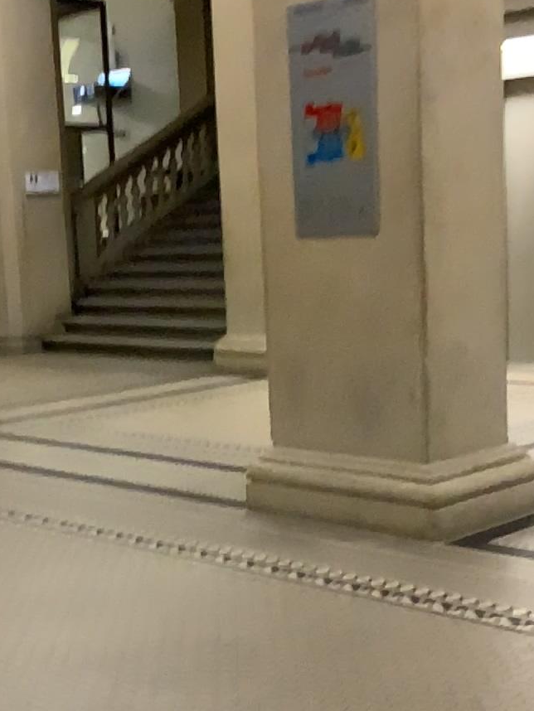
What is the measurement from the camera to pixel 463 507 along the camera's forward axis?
4.95 meters

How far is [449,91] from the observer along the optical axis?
16.3 feet

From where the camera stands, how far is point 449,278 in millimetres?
4941

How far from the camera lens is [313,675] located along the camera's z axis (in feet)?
11.6

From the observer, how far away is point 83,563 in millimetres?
4658

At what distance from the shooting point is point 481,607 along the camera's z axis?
408 centimetres
